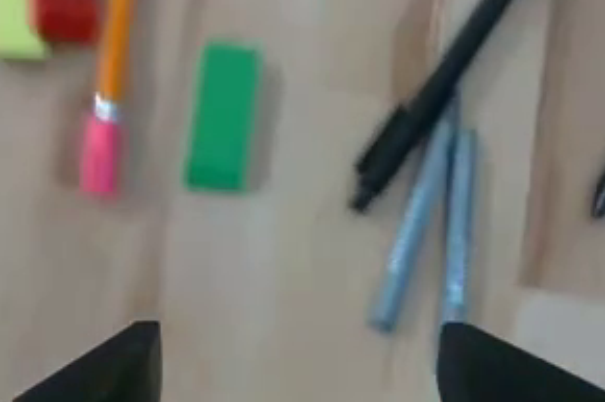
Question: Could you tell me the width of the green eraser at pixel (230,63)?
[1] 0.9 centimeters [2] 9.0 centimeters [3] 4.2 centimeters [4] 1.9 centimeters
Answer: 4

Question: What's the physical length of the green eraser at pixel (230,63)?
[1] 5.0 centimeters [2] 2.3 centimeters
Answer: 1

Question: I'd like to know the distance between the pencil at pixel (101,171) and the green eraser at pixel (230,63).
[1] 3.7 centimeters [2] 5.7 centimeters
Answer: 2

